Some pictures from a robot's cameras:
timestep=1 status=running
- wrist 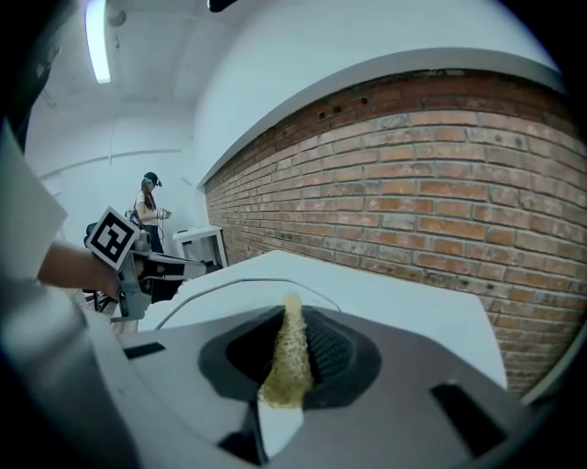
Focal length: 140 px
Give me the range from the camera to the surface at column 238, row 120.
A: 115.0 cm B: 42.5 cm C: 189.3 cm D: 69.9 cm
D
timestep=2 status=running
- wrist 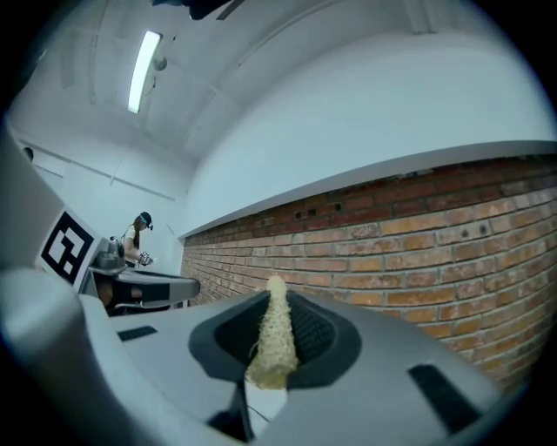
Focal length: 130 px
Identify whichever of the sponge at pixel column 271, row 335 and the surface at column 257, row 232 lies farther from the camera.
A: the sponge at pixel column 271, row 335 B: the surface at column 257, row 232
B
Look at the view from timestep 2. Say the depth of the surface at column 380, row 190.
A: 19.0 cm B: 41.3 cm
B
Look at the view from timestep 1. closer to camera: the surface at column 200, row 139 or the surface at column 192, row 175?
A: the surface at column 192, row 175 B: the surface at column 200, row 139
B
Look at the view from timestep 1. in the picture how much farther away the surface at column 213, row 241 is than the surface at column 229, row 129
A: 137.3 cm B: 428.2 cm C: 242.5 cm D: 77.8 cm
A
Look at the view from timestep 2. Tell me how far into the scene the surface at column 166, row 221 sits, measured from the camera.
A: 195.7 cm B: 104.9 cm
A
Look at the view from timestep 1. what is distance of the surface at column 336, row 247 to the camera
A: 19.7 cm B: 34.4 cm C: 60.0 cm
C
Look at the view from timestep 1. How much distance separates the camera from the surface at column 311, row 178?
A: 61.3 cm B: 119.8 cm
A
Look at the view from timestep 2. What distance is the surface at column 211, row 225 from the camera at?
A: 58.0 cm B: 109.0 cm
B
